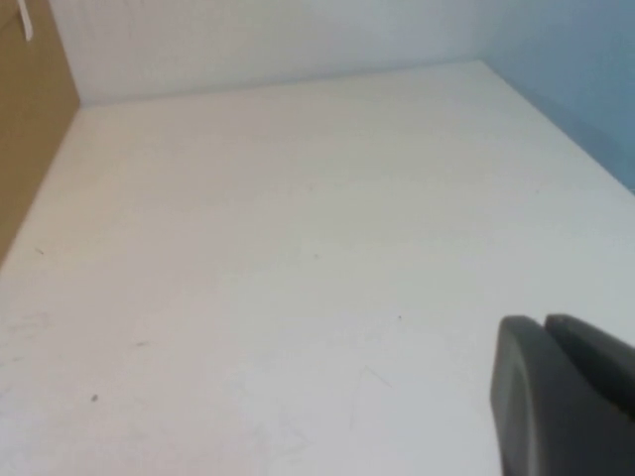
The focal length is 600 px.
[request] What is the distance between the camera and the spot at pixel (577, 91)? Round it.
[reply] Approx. 0.79 metres
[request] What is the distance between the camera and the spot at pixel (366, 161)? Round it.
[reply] Approx. 0.57 metres
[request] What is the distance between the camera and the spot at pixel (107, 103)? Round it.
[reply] Approx. 0.74 metres
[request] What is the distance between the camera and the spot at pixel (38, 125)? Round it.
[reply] Approx. 0.58 metres
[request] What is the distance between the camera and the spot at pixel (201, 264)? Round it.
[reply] Approx. 0.46 metres
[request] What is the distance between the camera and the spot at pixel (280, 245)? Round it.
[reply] Approx. 0.47 metres
